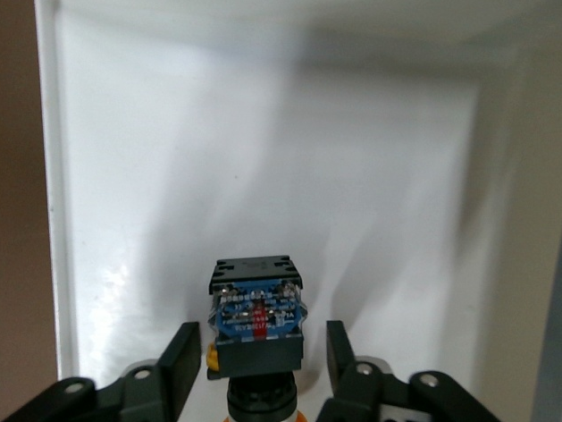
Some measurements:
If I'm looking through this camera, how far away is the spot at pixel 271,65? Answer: 149 mm
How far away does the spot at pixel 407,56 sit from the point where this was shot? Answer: 154 mm
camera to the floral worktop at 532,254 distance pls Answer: No floral worktop in this image
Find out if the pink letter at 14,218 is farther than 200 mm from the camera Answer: Not in the image
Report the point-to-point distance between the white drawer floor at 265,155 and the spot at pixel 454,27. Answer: 97 mm
